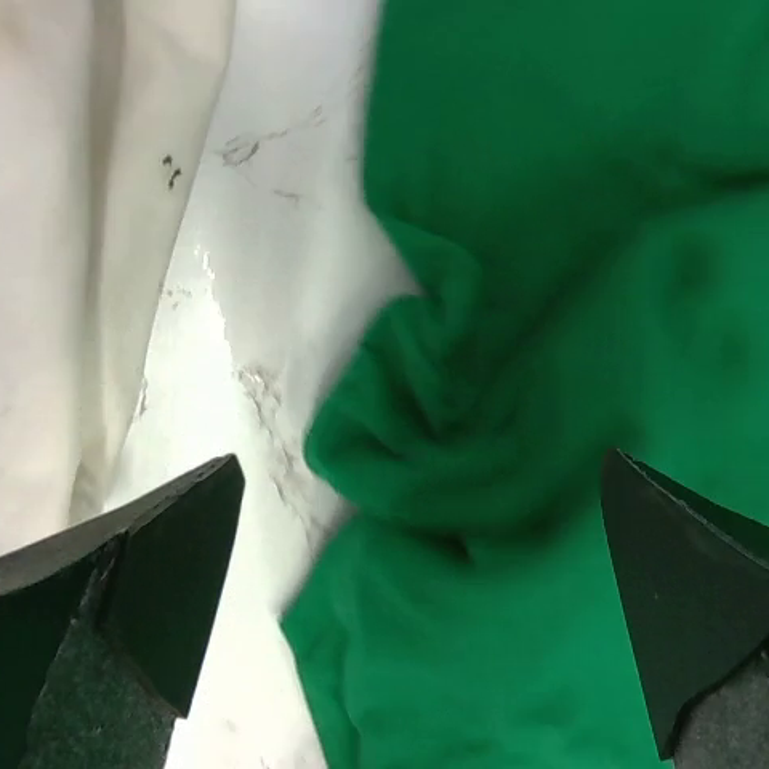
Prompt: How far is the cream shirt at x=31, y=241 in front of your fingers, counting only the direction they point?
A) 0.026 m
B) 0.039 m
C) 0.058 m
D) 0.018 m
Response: C

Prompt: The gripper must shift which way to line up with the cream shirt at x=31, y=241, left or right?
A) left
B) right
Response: A

